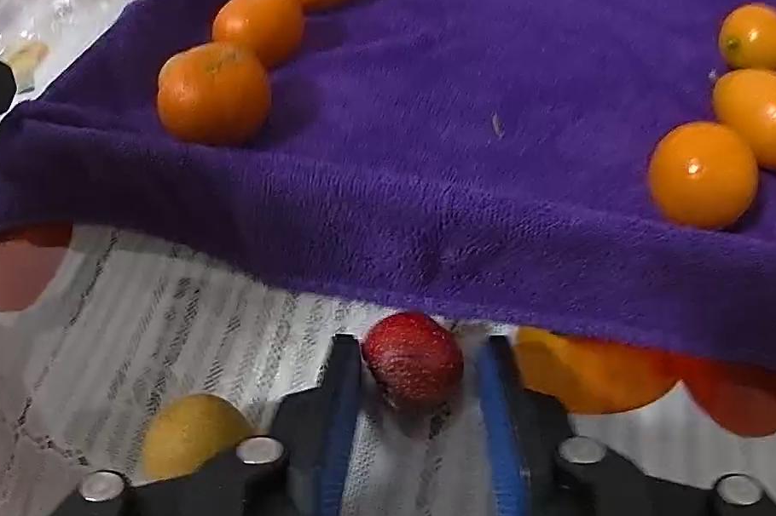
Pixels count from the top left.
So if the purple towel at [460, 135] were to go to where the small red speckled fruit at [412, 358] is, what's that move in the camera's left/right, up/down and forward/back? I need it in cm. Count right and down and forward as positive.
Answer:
-1.5, 5.9, -6.1
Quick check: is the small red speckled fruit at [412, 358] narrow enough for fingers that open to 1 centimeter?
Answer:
No
